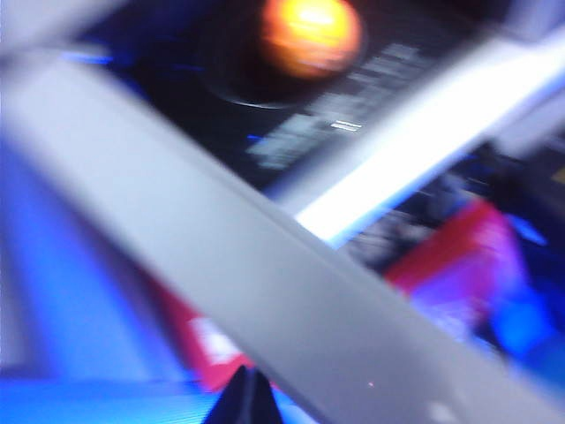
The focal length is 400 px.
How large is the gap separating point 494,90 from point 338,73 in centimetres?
15.2

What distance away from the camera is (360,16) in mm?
417

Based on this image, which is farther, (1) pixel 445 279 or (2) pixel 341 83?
(1) pixel 445 279

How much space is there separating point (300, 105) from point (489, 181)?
39.4cm

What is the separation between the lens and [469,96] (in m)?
0.393

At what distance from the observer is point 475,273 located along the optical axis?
1.864 ft

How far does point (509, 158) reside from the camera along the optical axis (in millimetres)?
622

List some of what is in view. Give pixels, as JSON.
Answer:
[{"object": "orange", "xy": [312, 34]}]

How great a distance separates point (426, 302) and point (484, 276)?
91 millimetres

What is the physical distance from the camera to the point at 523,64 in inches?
15.57

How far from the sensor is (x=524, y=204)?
0.614 metres

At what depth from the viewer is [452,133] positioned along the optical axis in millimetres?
372

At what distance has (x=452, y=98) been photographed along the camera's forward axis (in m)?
0.391

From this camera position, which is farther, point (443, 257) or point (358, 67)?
point (443, 257)

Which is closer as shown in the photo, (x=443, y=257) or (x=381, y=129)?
(x=381, y=129)

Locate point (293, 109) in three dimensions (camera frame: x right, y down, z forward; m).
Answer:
(0.003, -0.101, 0.392)

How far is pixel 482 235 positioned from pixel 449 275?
0.069 m

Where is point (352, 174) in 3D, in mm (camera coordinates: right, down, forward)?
(57, -35, 365)
